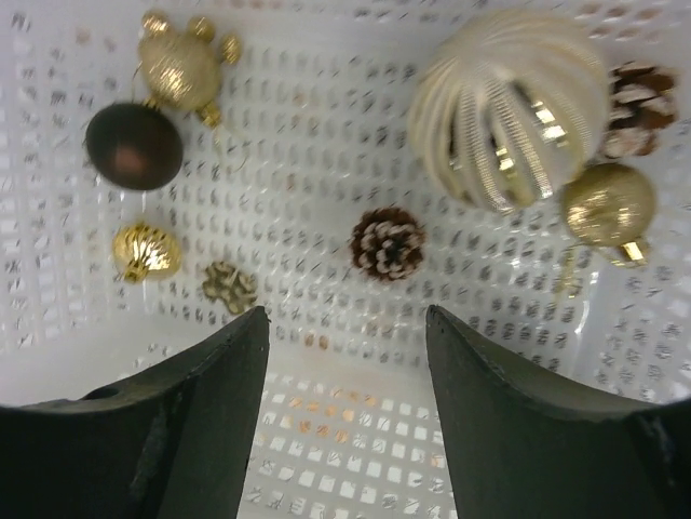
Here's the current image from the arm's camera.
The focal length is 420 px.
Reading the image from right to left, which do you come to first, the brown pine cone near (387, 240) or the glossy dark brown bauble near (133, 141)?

the brown pine cone

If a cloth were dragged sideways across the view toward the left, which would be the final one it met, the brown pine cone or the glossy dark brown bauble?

the glossy dark brown bauble

